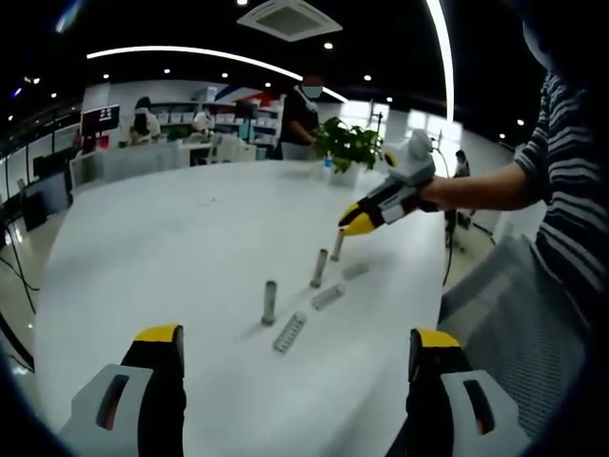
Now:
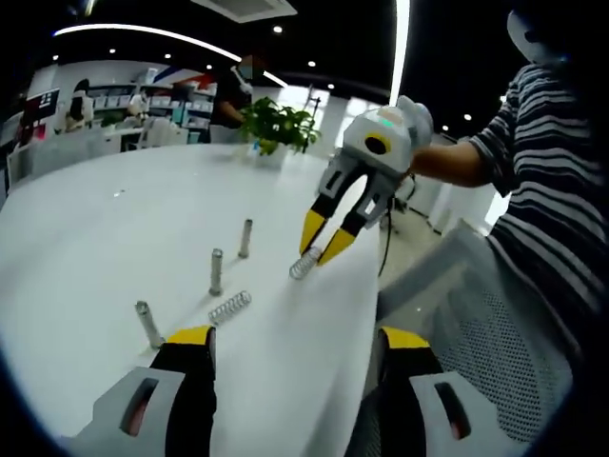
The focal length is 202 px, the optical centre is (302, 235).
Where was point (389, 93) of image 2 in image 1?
[446, 104]
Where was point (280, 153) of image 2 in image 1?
[353, 171]
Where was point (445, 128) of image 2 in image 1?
[502, 136]
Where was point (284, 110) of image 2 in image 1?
[353, 130]
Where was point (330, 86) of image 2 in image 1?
[389, 99]
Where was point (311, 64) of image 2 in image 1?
[367, 78]
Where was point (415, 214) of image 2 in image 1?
[479, 230]
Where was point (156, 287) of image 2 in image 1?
[261, 279]
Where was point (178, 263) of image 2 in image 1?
[279, 262]
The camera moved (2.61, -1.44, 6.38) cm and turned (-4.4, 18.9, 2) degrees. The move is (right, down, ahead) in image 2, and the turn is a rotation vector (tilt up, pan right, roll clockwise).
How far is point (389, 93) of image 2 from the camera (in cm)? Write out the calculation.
Match in image 1: (446, 104)
Lens distortion: too large to triangulate
Estimated depth: about 332.8 cm
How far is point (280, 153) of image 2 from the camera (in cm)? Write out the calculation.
Match in image 1: (353, 171)
Lens distortion: small
With the camera's turn undone = (353, 171) rotated by (4.4, -18.9, -2) degrees = (283, 155)
Shift in x = 283 - 280 = 3 px, too small to triangulate
Estimated depth: about 84.6 cm
